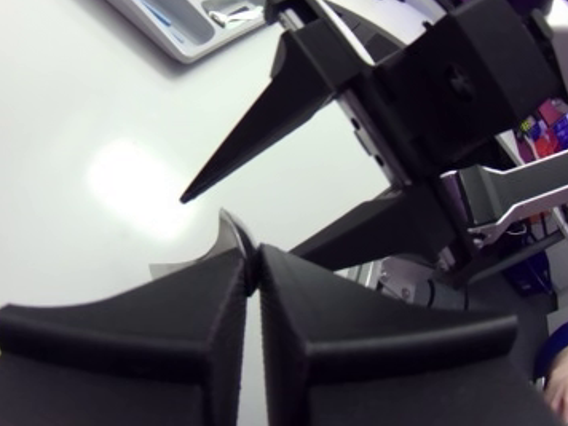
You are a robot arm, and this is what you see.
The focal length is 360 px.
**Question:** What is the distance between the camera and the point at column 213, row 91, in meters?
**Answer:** 0.416m

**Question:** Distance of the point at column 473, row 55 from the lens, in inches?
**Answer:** 3.9in

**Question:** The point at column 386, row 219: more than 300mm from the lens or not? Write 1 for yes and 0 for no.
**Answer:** 0

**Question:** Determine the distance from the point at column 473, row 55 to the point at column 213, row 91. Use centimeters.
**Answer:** 36.4cm

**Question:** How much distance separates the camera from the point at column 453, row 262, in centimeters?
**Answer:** 16.2cm

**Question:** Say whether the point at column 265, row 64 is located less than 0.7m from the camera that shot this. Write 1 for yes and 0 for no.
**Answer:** 1

